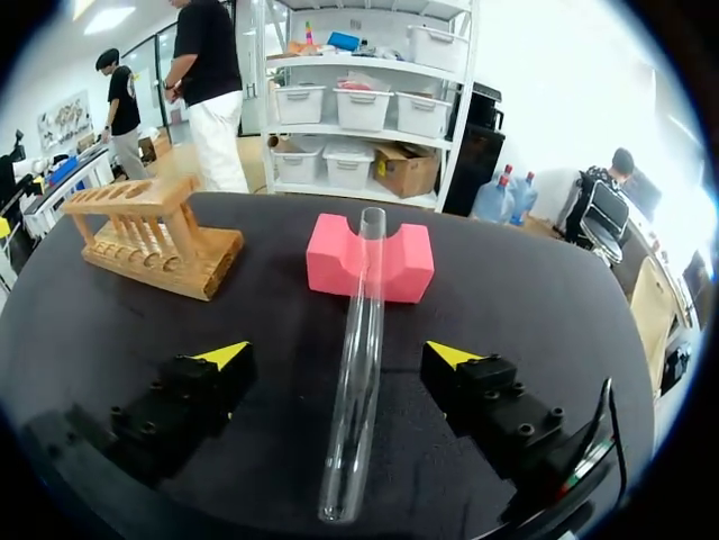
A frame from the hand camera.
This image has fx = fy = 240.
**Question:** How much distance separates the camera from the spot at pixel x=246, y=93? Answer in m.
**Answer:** 2.511 m

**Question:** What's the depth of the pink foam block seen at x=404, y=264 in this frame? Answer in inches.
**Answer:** 5.5 in

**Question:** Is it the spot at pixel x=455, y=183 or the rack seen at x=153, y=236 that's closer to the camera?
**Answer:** the rack seen at x=153, y=236

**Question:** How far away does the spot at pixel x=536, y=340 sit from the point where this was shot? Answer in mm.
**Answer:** 141 mm

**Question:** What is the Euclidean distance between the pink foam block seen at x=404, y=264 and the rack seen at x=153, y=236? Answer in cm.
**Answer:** 23.3 cm

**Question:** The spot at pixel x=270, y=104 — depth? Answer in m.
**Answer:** 1.205 m

